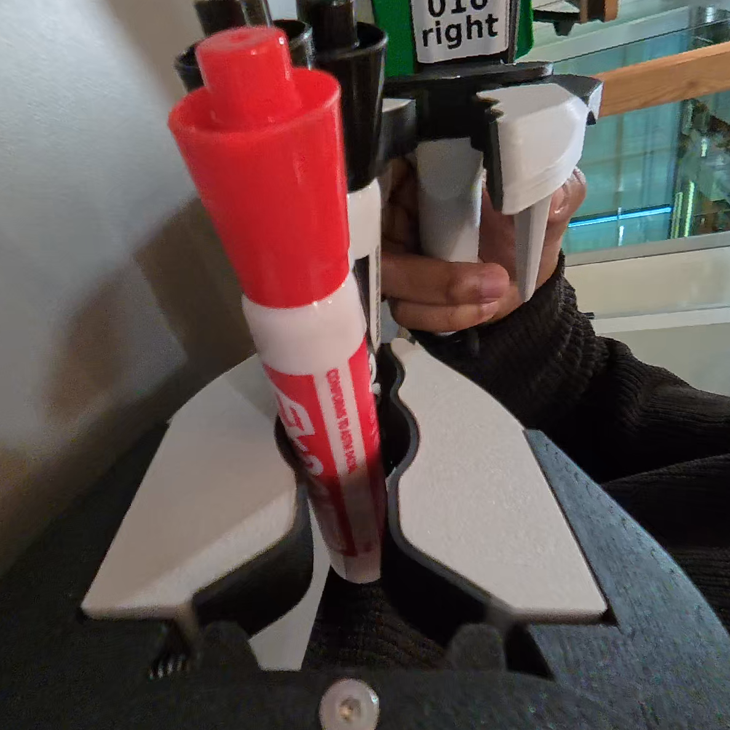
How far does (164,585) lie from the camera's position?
65 millimetres

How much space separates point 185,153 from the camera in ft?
0.17

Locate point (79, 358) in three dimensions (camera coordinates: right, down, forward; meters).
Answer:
(-0.058, -0.001, 0.100)

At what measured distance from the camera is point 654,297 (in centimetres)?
344.2

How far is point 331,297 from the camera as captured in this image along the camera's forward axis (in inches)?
2.59

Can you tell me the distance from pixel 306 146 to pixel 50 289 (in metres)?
0.07

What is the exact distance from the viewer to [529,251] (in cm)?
14.8

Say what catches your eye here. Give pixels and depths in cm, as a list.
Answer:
- black knit sleeve (661, 422): 34.3 cm
- red-capped marker (277, 192): 5.2 cm

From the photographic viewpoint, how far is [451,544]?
0.07 metres

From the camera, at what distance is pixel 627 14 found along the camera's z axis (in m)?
4.66

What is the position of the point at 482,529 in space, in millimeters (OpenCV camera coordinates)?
(17, 25, 74)

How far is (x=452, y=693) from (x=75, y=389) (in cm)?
8.7

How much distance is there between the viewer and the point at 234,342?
15.3 centimetres
